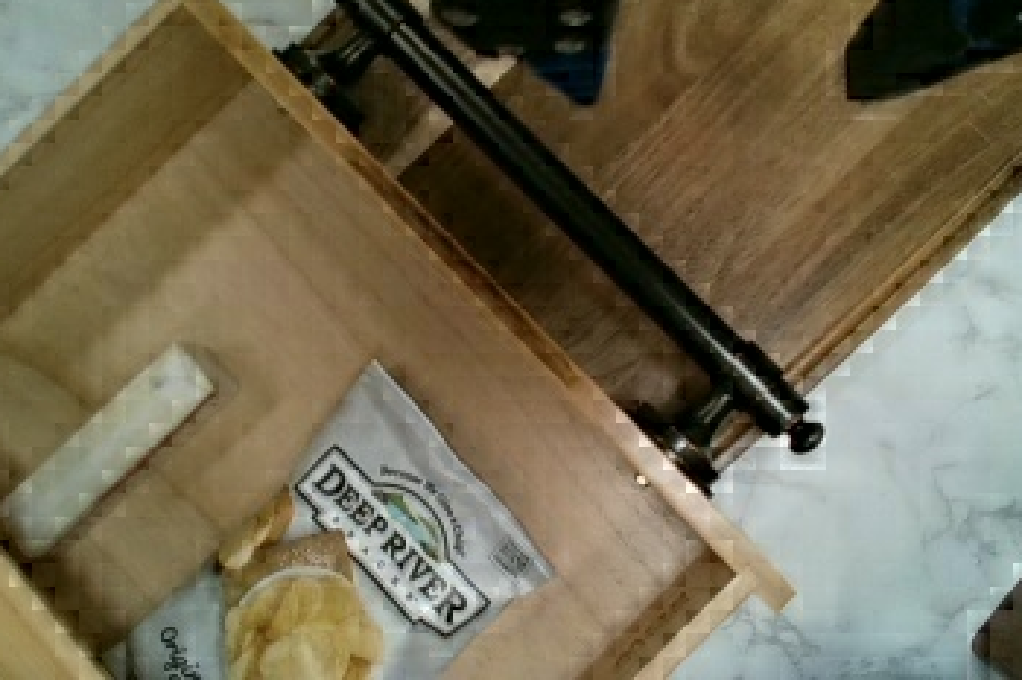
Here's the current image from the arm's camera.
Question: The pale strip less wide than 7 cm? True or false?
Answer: True.

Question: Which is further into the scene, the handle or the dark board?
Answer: The dark board.

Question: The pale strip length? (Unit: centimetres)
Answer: 11.5 cm.

